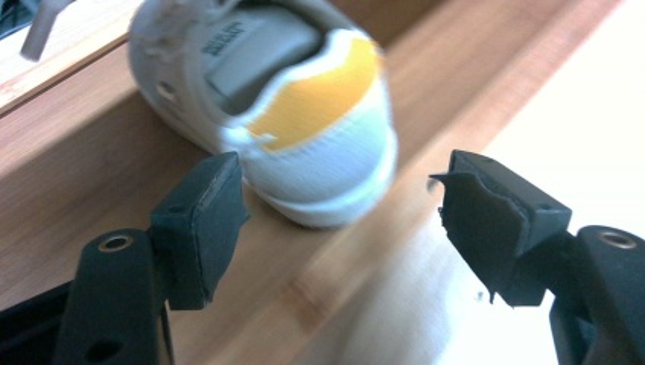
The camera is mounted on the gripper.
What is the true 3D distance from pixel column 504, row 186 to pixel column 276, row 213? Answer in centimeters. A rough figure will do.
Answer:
10 centimeters
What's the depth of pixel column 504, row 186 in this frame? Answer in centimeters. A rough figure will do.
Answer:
8 centimeters
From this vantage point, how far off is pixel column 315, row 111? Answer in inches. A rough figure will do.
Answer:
4 inches
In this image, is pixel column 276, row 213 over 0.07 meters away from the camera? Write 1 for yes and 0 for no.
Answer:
1
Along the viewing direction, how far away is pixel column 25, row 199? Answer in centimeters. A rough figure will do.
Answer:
17 centimeters
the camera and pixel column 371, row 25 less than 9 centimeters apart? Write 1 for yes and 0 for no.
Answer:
0
